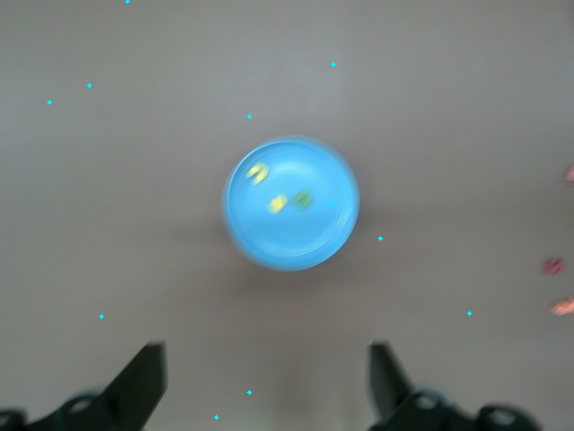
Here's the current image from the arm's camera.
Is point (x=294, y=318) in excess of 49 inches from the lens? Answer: nope
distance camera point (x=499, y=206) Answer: Point (x=499, y=206) lies at roughly 21.4 inches from the camera.
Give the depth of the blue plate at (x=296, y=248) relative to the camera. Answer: The blue plate at (x=296, y=248) sits 21.5 inches from the camera.
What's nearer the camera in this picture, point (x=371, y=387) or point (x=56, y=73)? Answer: Between point (x=371, y=387) and point (x=56, y=73), the one closer to the camera is point (x=371, y=387).
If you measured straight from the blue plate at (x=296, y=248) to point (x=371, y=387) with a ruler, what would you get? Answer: From the blue plate at (x=296, y=248) to point (x=371, y=387) it is 15.9 inches.
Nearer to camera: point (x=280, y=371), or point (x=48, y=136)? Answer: Of point (x=48, y=136) and point (x=280, y=371), the one nearer the lens is point (x=48, y=136).
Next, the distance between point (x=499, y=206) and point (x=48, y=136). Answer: The distance separating point (x=499, y=206) and point (x=48, y=136) is roughly 27.6 inches.
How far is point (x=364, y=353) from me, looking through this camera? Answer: In camera coordinates, point (x=364, y=353) has a depth of 23.5 inches.
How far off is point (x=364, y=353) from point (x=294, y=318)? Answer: The vector from point (x=294, y=318) to point (x=364, y=353) has a length of 5.4 inches.
